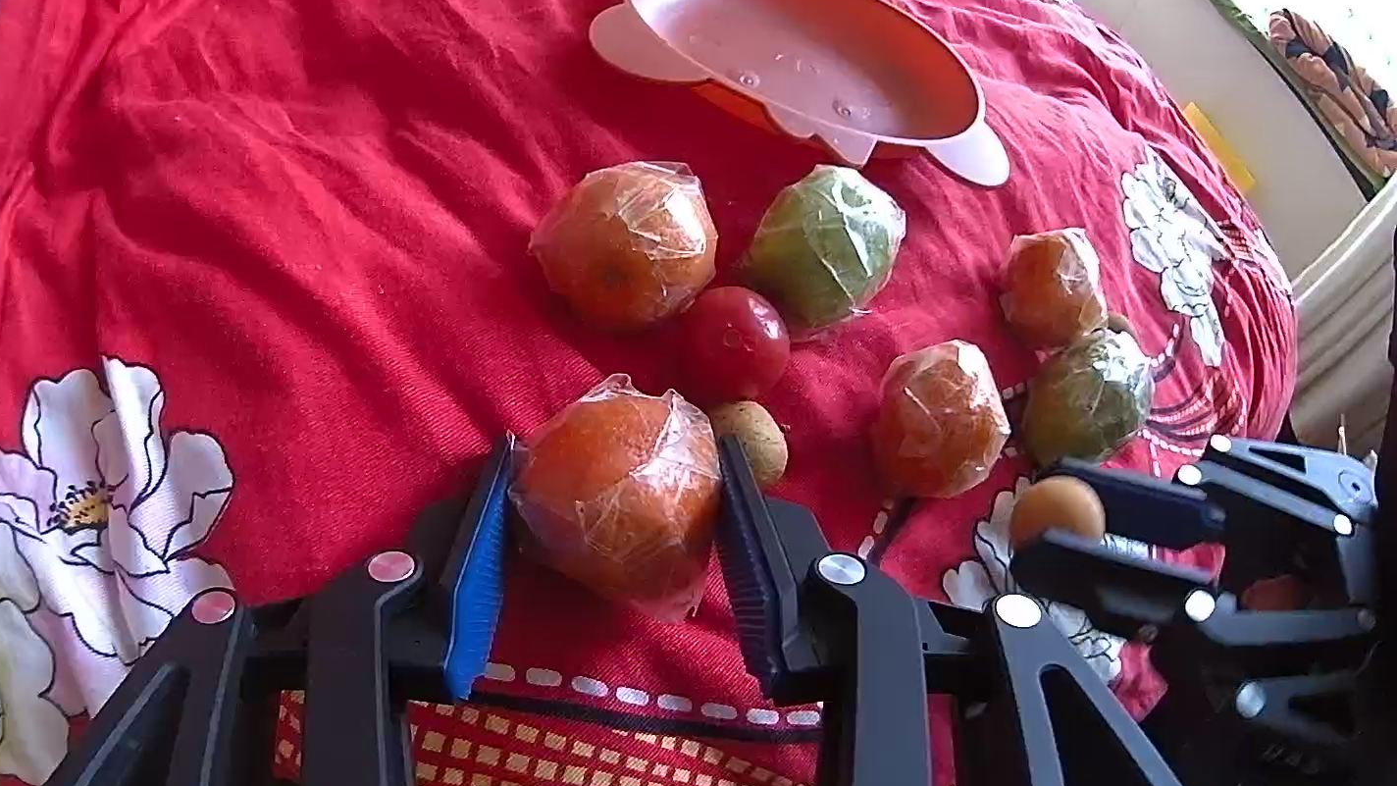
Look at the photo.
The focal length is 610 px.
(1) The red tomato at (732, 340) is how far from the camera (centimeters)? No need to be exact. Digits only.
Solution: 14
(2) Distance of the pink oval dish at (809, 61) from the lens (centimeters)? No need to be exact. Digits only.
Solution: 24
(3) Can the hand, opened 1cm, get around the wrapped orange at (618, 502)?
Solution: no
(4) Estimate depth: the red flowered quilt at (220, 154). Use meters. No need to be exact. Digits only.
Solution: 0.14
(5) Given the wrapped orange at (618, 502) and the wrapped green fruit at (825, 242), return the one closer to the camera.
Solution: wrapped orange
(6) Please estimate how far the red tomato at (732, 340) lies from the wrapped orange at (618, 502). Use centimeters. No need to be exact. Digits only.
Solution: 6
